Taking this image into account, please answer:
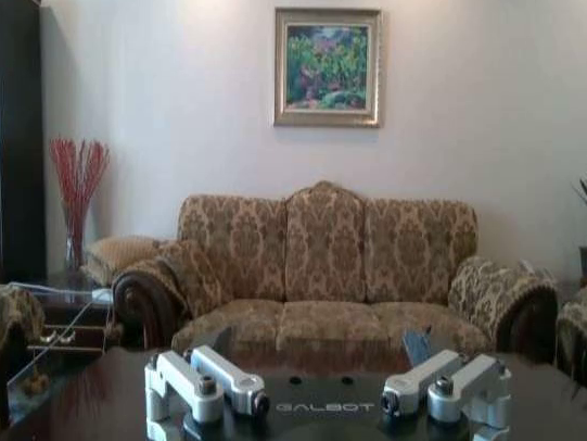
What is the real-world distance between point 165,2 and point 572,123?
3169 millimetres

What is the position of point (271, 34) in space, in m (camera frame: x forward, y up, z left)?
(2.681, 1.063, 0.166)

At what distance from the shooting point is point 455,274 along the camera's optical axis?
91.53 inches

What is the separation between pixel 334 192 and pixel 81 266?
184.3 cm

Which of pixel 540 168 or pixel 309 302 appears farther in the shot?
pixel 540 168

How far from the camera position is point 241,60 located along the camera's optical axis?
106.38 inches

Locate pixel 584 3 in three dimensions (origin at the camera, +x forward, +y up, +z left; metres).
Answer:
(2.596, 1.207, -2.163)

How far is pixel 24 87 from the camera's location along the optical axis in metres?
2.570

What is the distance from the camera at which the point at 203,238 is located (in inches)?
95.13

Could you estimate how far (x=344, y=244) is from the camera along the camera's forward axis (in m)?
2.407

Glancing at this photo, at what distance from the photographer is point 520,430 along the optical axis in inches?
36.58

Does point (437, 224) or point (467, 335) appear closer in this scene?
point (467, 335)

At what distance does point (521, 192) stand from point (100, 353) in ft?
9.765

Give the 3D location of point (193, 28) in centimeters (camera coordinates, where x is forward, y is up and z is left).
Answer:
(270.4, 110.4, 76.7)

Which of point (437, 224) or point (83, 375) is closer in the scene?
point (83, 375)

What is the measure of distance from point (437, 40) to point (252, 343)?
84.98 inches

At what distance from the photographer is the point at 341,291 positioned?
7.717 feet

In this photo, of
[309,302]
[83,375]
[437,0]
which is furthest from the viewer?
[437,0]

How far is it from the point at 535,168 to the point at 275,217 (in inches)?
78.60

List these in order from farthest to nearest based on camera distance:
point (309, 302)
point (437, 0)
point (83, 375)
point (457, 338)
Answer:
point (437, 0), point (309, 302), point (457, 338), point (83, 375)

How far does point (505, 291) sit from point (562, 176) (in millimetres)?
1380

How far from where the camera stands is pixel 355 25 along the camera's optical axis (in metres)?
2.645

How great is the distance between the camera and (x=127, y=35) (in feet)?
8.941
